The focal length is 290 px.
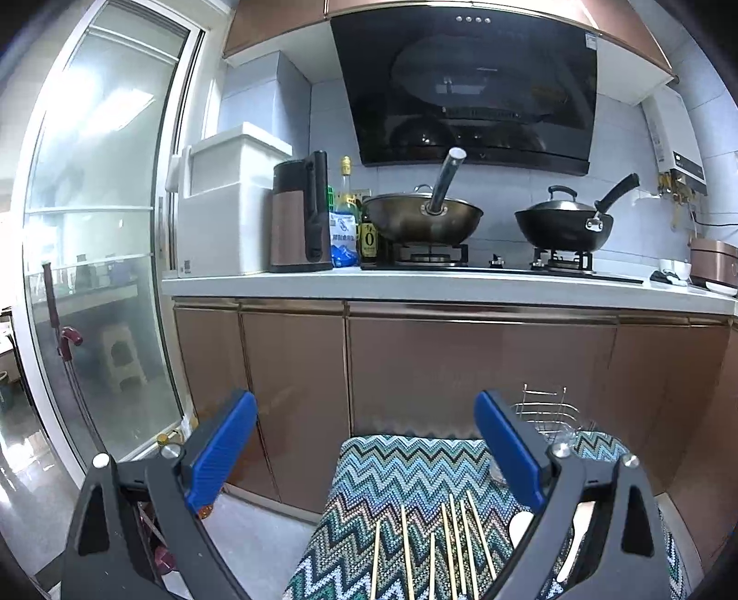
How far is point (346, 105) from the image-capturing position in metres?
1.01

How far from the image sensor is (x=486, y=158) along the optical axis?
880 mm

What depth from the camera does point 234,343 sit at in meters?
0.63

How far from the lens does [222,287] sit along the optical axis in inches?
23.58

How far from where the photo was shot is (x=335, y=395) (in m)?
0.59

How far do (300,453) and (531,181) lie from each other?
120.7cm

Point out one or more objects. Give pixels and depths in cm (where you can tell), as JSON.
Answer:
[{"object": "white spoon", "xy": [520, 527], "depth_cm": 27.0}, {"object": "zigzag-patterned cloth", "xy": [406, 471], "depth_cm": 44.8}, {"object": "wire utensil holder", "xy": [545, 411]}]

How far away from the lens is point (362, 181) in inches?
41.66

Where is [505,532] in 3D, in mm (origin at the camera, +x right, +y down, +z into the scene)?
(205, 341, 277)

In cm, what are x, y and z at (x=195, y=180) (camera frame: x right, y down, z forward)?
(-45.8, -32.2, 60.5)

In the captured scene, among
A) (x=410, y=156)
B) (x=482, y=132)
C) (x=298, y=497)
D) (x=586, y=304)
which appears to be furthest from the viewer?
(x=410, y=156)

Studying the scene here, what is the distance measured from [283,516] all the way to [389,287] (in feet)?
2.89

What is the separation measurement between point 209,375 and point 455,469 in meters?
0.66

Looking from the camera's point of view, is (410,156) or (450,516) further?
(410,156)

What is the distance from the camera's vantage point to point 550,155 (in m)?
0.80

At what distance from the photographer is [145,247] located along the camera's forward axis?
750 mm

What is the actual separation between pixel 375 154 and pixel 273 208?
546mm

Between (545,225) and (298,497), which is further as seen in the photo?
(298,497)
